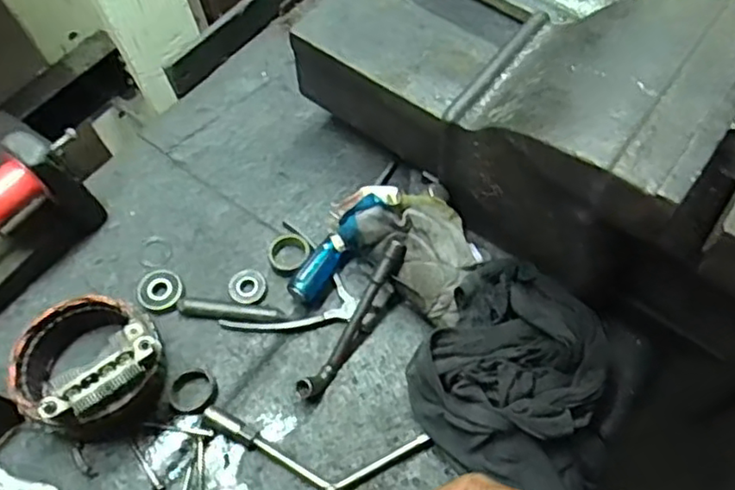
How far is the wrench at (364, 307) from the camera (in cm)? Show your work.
Edges: (405, 243), (303, 401)
True size parallel to the image plane: about 17.0 cm
Size in pixels = sqrt((405 - 303)^2 + (401 - 243)^2) = 188 px
Focal length: about 640 px
Distance from the camera = focal length * true size / size in pixels = 640 * 17.0 / 188 = 57.9 cm
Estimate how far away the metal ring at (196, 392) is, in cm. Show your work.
Edges: (168, 392), (218, 392)
True size parallel to the image plane: about 4.5 cm
Size in pixels = 218 - 168 = 50 px
Distance from the camera = focal length * true size / size in pixels = 640 * 4.5 / 50 = 57.6 cm
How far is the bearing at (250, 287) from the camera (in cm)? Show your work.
Edges: (227, 287), (267, 287)
True size parallel to the image plane: about 3.9 cm
Size in pixels = 267 - 227 = 40 px
Distance from the camera = focal length * true size / size in pixels = 640 * 3.9 / 40 = 62.4 cm
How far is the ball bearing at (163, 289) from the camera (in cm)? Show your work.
Edges: (136, 292), (184, 292)
True size parallel to the image plane: about 4.6 cm
Size in pixels = 184 - 136 = 48 px
Distance from the camera = focal length * true size / size in pixels = 640 * 4.6 / 48 = 61.3 cm
